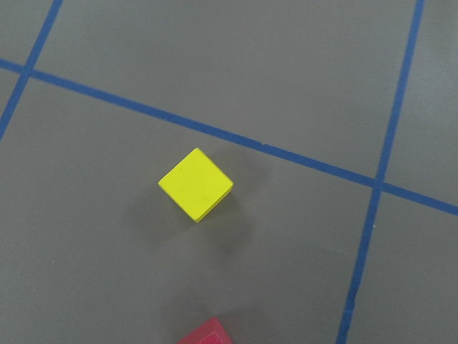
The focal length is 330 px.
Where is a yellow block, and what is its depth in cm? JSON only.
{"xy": [196, 184], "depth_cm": 30.3}
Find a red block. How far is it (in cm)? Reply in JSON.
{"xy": [210, 332], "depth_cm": 29.1}
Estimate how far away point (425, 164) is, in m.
0.37
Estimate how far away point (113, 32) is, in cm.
37.4
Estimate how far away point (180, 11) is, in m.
0.38
